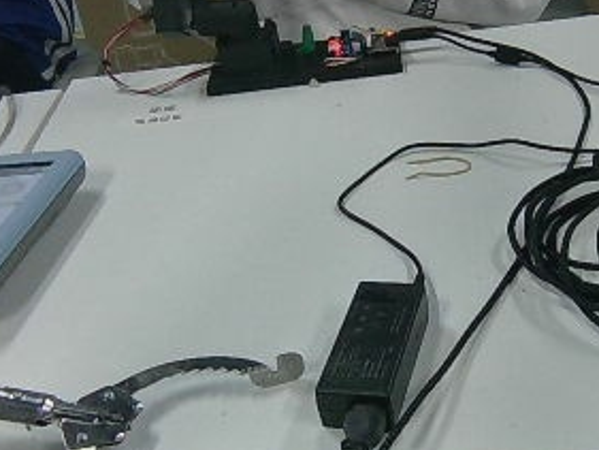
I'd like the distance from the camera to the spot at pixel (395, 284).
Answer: 634 mm.
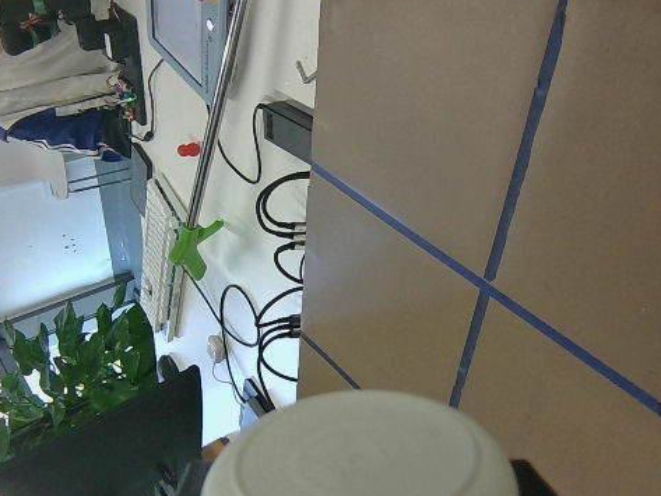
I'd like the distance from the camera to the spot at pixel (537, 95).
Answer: 436 mm.
